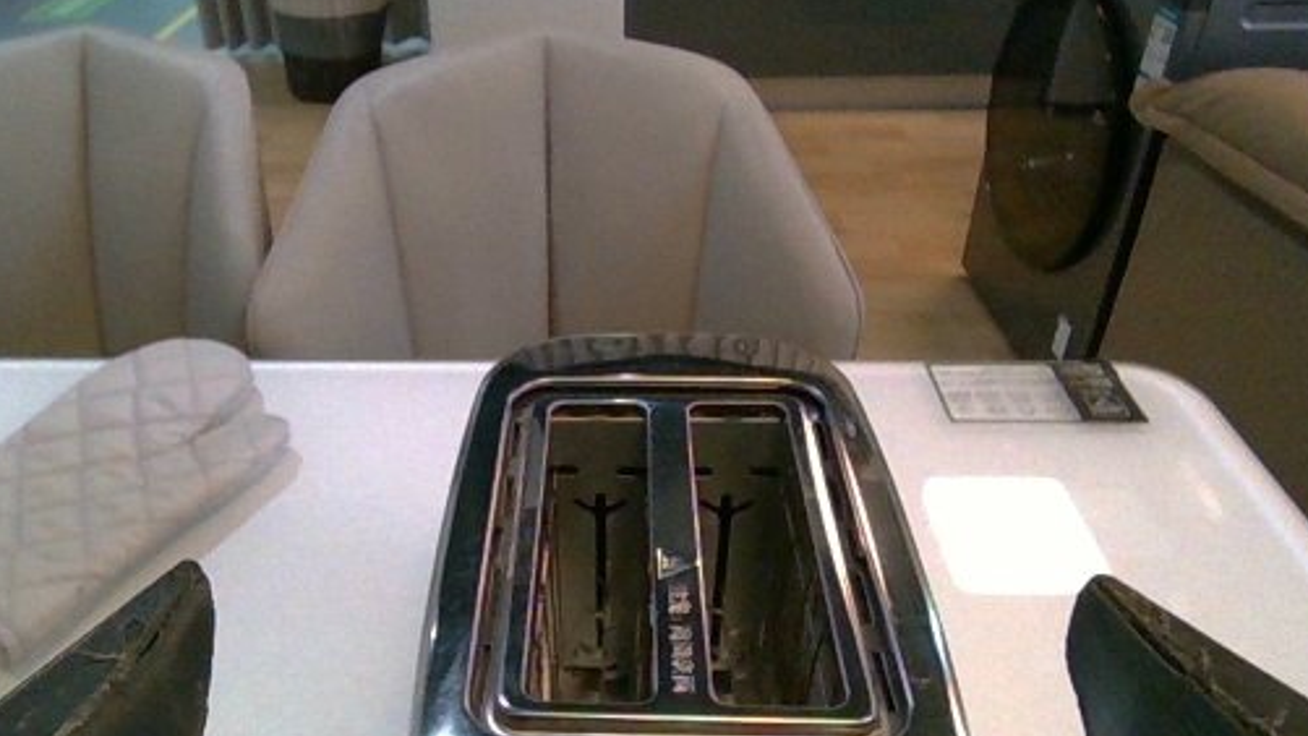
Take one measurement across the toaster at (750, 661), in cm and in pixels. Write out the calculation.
Real size ≈ 15.1 cm
Opposite edges: (421, 661), (949, 661)
Size in pixels = 949 - 421 = 528 px
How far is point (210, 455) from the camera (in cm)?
64.8
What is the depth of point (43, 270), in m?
0.998
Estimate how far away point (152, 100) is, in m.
0.929
